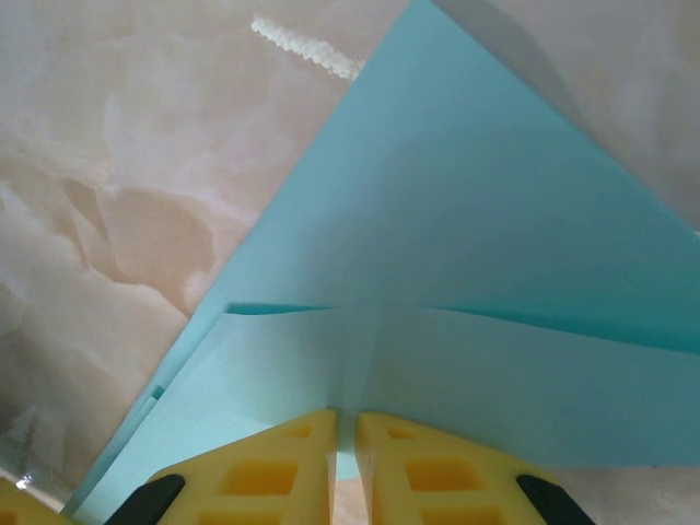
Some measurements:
Relative to the camera, the paper seen at 459,219 sits at a depth of 67 millimeters.
Going straight from the surface at 125,397 to the paper seen at 459,219 covers 99 millimeters.
distance from the surface at 493,321 to the surface at 273,32 is roughly 58 millimeters
The distance from the camera to the surface at 493,321 comes out to 71 millimeters.
Between the surface at 620,330 and the surface at 176,81, the distance is 84 millimeters.
